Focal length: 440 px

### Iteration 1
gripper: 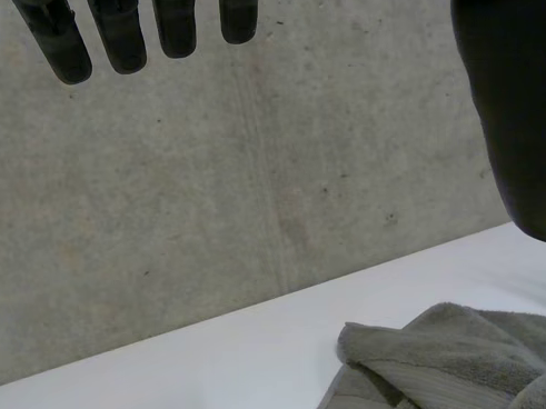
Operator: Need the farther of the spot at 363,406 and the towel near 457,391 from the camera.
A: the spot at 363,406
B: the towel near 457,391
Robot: A
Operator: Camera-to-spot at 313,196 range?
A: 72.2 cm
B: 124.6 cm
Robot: A
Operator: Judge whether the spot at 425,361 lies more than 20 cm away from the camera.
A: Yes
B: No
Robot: A
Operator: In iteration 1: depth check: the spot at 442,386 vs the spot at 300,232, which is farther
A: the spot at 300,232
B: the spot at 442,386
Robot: A

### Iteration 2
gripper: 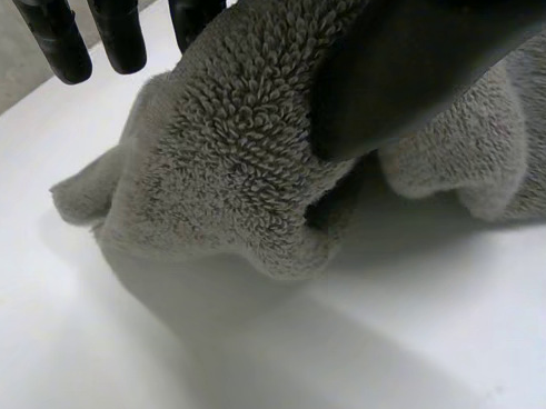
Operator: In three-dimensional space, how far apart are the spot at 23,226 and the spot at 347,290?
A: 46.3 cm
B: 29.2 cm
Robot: B
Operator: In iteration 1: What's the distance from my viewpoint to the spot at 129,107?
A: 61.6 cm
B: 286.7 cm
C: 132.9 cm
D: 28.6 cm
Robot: A
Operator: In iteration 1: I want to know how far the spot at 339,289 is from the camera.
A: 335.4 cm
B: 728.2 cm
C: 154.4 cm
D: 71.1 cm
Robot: D

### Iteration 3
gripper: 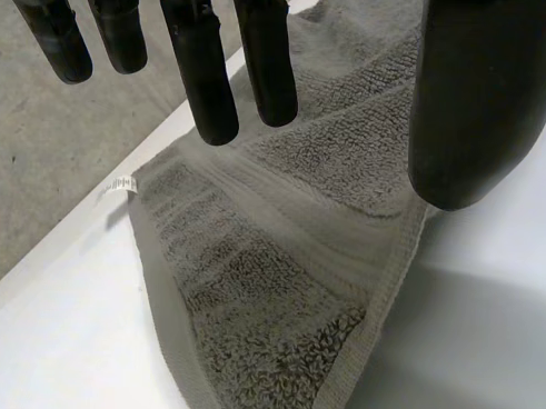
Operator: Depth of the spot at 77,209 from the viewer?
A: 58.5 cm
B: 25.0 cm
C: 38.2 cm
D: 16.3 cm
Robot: A

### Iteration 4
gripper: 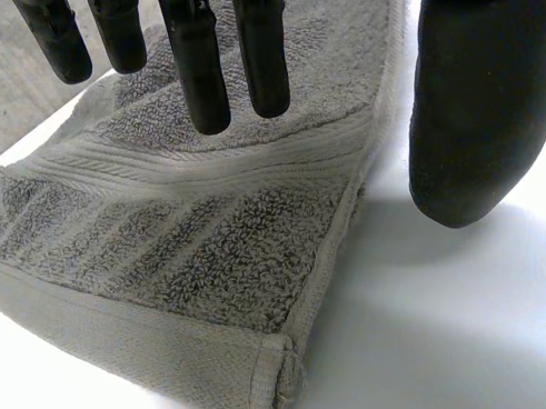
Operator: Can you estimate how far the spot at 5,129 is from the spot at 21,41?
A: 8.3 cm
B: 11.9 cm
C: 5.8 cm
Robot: B
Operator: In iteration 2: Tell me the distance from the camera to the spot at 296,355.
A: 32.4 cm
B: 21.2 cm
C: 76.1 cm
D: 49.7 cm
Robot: B
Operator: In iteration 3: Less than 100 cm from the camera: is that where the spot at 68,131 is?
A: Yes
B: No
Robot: A
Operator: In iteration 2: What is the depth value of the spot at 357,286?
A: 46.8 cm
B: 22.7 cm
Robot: B
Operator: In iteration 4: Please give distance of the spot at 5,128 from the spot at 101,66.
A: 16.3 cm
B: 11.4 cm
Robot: A
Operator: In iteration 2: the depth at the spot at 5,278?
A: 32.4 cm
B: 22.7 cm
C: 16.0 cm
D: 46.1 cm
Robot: A
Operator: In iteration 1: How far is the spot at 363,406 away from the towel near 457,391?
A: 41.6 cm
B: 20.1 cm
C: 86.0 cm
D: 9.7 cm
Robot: D
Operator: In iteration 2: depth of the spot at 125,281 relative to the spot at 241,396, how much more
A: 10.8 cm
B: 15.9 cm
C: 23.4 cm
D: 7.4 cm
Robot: D
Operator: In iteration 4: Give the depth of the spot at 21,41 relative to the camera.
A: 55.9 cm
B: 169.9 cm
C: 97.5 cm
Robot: A
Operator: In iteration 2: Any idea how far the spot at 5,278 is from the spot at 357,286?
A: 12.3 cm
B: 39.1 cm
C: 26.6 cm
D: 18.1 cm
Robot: C
